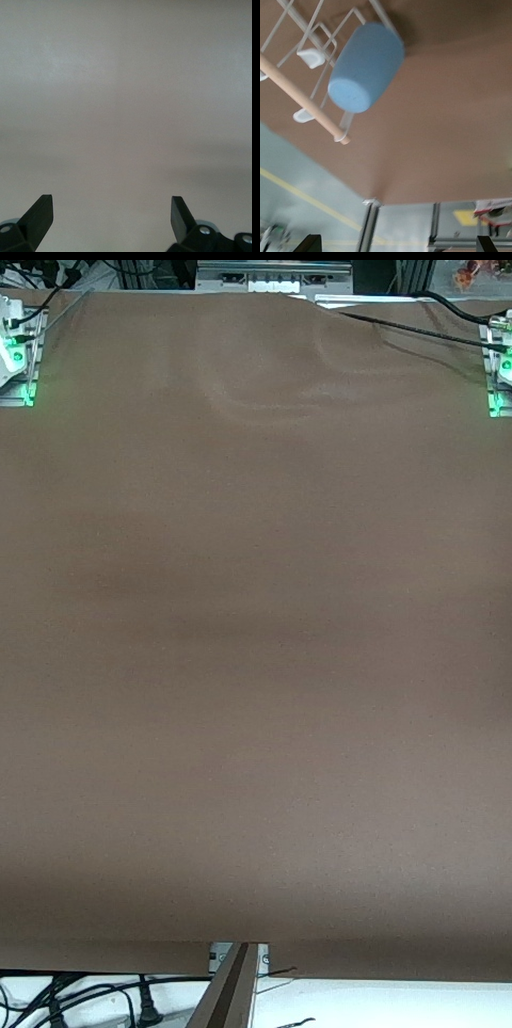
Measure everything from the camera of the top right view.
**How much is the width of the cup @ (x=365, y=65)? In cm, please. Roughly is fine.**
To fit around the cup @ (x=365, y=65), the fingers should spread 7 cm.

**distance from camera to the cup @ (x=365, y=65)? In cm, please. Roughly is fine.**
From the lens, the cup @ (x=365, y=65) is about 30 cm away.

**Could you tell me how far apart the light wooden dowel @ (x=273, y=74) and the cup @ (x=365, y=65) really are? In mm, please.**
Going straight from the light wooden dowel @ (x=273, y=74) to the cup @ (x=365, y=65) covers 96 mm.

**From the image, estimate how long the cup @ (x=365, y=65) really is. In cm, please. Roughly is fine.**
Taking its longest dimension, the cup @ (x=365, y=65) measures about 12 cm.

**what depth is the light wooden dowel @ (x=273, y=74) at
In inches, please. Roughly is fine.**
The distance from the camera to the light wooden dowel @ (x=273, y=74) is 11 in.

